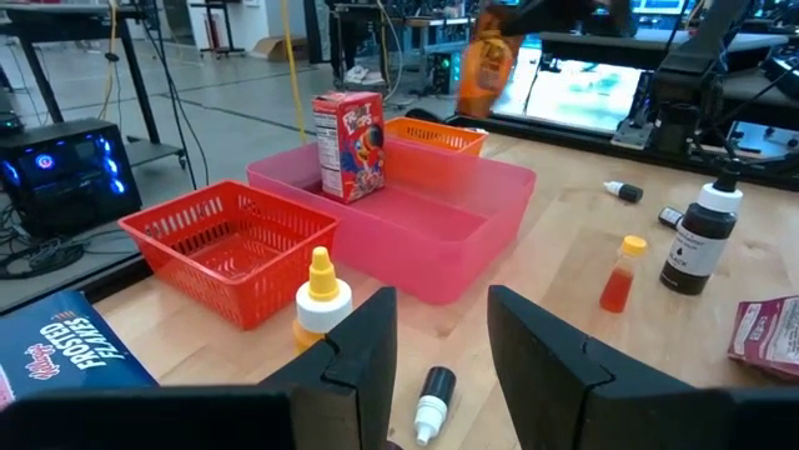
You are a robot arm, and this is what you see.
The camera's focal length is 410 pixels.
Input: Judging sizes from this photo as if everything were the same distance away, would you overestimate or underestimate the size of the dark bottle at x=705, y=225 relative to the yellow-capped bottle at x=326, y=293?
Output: underestimate
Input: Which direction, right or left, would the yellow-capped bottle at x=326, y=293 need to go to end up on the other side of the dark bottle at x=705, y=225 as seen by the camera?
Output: right
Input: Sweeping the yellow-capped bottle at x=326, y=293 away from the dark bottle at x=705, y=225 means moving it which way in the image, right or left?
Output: left
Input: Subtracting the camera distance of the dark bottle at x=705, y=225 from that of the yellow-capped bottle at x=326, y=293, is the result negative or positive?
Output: negative
